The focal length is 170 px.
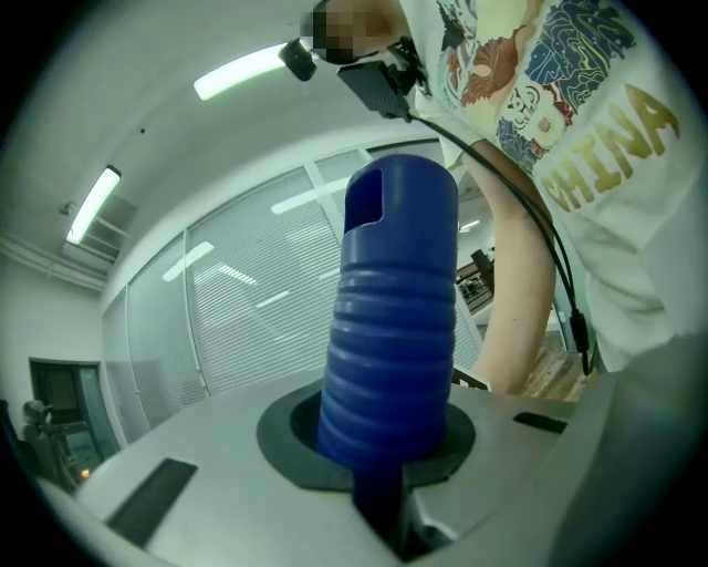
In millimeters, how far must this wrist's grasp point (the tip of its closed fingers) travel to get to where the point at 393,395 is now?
51

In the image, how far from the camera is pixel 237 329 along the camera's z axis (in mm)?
913

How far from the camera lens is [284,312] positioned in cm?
94.2

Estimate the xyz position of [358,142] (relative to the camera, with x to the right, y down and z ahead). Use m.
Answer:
(-0.002, -1.342, 1.284)

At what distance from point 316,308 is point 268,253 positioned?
0.516 m

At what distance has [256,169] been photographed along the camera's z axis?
1226 millimetres

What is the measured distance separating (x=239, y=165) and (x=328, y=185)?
106.9 cm

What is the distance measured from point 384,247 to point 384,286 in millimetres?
16

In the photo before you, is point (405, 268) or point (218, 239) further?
point (218, 239)

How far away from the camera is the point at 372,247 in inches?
2.77

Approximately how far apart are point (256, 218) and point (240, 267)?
39.5 centimetres

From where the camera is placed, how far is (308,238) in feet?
3.459

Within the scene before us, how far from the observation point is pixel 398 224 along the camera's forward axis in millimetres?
67

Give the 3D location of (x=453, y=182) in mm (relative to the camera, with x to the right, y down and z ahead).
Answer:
(48, -53, 71)

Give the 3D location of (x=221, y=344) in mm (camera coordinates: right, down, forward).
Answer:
(-908, 396, 886)

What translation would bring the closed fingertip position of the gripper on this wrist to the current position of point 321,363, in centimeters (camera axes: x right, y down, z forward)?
(-22.0, 38.9, 76.6)

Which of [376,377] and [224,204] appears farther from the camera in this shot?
[224,204]

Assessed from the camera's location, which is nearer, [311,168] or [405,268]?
[405,268]

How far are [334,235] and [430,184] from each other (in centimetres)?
105.0

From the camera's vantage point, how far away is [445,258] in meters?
0.068

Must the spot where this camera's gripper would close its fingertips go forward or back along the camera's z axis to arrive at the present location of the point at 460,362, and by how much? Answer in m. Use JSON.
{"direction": "forward", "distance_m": 0.780}

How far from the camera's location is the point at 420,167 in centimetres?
6.6

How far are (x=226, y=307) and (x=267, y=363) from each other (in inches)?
18.84

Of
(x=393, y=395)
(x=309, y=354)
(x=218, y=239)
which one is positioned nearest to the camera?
(x=393, y=395)

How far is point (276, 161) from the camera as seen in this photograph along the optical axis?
48.93 inches

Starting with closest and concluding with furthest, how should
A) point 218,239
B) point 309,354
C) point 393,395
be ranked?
point 393,395, point 309,354, point 218,239

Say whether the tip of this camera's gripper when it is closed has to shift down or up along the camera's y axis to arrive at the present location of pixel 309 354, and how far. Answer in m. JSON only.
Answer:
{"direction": "down", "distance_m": 0.343}
